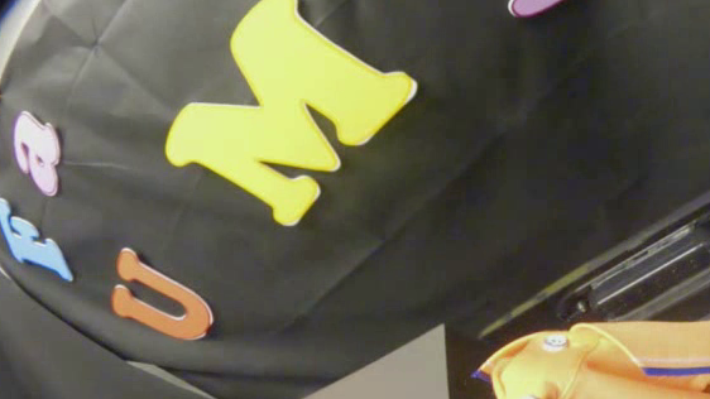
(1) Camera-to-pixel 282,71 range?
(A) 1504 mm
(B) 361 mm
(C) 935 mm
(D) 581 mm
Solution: (D) 581 mm
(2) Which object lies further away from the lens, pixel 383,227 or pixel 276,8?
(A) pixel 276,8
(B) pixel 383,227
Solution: (B) pixel 383,227
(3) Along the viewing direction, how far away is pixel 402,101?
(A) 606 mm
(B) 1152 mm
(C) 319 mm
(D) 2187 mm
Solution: (A) 606 mm
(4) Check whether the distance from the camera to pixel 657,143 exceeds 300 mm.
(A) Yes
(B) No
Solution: (A) Yes
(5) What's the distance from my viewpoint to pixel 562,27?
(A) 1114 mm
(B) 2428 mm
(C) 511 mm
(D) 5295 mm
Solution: (C) 511 mm
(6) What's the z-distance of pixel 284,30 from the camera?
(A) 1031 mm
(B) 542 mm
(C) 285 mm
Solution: (B) 542 mm
